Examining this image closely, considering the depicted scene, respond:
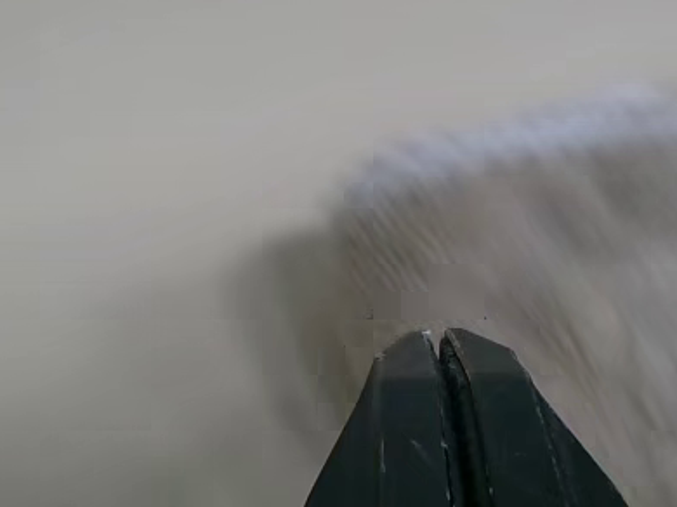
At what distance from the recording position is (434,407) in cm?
7.4

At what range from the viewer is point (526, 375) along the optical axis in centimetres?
7.6

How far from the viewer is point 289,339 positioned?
0.162 meters

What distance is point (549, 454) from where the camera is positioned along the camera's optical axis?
0.066 m

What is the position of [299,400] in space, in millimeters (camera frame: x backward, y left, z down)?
(-152, 9, 33)

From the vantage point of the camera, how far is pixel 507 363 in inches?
3.11

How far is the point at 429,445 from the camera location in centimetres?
6.9

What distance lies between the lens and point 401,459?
6.7cm

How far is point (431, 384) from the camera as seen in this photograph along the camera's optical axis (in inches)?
3.04

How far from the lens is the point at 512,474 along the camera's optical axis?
64 mm
